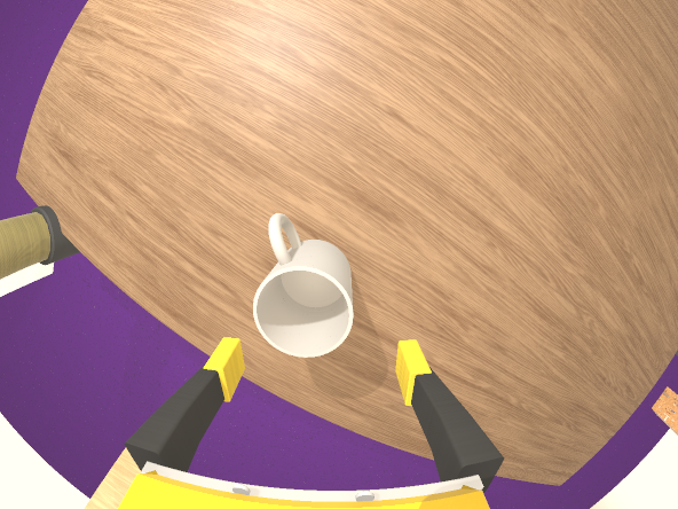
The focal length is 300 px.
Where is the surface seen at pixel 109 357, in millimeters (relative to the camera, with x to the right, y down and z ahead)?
(-1180, 530, 1146)

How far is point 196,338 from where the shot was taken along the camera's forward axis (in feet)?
1.09

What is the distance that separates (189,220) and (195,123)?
106mm

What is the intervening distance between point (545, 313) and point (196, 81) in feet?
1.64

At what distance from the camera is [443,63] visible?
0.25m

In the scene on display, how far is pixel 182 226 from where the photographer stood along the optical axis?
0.974 ft

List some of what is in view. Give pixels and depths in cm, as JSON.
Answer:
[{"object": "mug", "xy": [304, 297], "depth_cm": 30.9}]

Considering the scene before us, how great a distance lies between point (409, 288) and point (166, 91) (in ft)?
1.15

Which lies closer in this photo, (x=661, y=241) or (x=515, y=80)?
(x=515, y=80)

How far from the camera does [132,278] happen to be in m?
0.32

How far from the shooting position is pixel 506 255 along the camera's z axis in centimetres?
29.7

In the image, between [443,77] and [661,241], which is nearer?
[443,77]

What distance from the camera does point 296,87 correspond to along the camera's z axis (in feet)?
0.85

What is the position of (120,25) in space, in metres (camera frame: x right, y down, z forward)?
(-0.290, -0.298, 0.231)

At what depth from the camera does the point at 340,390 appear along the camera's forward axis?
13.54 inches

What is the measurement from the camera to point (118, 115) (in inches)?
10.40

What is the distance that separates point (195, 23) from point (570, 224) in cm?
50.4
